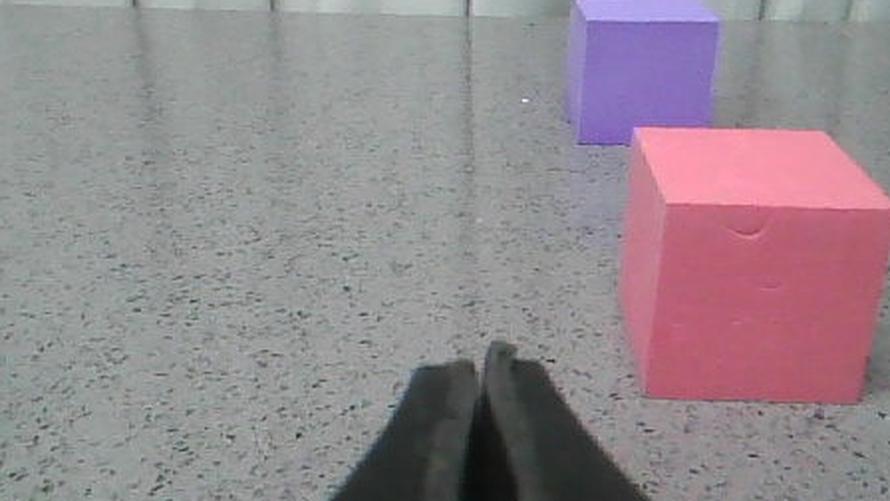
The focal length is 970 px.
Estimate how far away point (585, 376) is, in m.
0.28
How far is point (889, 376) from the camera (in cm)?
28.5
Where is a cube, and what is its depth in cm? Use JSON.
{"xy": [759, 233], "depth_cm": 25.1}
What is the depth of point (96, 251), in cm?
35.0
